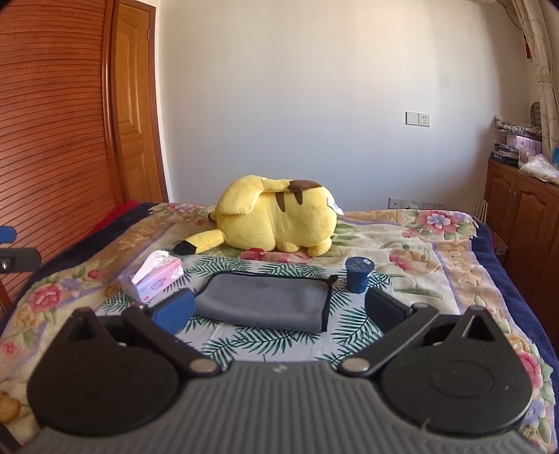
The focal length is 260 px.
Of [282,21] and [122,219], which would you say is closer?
[122,219]

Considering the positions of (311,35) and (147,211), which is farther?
(311,35)

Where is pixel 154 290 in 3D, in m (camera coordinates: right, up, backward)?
(-0.306, -0.147, -0.559)

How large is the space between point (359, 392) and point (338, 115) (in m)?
1.696

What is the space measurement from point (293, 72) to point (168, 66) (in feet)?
3.355

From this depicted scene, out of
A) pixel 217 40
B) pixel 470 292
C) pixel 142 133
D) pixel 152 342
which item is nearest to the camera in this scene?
pixel 152 342

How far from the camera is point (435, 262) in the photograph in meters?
0.678

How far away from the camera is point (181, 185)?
2.021 m

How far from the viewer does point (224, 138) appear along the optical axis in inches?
69.56

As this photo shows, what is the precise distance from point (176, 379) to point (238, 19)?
79.79 inches

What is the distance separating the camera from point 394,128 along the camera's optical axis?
1.456 m

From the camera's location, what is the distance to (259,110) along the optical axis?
5.341 feet

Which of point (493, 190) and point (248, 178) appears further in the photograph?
point (493, 190)

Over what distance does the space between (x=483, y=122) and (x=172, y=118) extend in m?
2.304

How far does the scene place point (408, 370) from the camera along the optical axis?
5.1 centimetres

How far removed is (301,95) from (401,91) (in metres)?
0.655

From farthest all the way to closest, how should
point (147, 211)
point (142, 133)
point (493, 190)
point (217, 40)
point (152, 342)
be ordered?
point (142, 133)
point (217, 40)
point (493, 190)
point (147, 211)
point (152, 342)

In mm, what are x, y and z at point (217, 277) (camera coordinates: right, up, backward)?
(-162, -121, -630)

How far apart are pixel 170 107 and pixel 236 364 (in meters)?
2.155

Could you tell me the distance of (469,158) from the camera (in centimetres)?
136.9

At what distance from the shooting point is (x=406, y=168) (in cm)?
153.9

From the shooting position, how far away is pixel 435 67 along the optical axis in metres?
1.204

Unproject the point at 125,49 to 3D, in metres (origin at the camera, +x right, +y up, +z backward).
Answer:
(-1.122, 1.298, -1.258)
